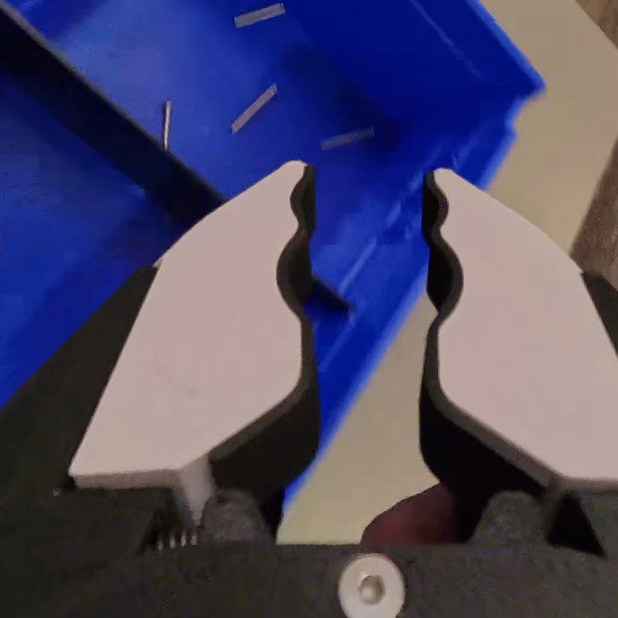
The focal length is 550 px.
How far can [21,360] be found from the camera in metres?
0.26

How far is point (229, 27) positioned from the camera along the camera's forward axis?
0.28m

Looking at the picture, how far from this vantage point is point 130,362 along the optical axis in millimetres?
83

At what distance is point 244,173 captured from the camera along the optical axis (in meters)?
0.29

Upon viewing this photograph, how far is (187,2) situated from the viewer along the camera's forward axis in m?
0.28

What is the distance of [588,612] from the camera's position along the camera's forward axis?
2.06 inches

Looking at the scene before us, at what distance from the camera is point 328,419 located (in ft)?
0.66
